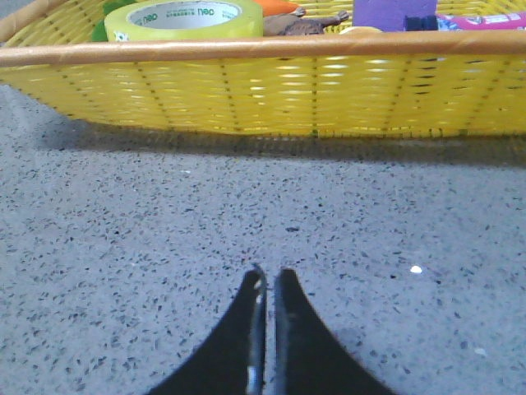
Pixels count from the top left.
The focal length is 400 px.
Operator: With x growing to the right, is centre_x minus the tape at [154, 20]'s x less than zero?
Robot: no
Operator: If the arm must grab whichever item is horizontally nearer the right edge of the image, which does it take, the purple block at [382, 14] or the tape at [154, 20]?
Robot: the purple block
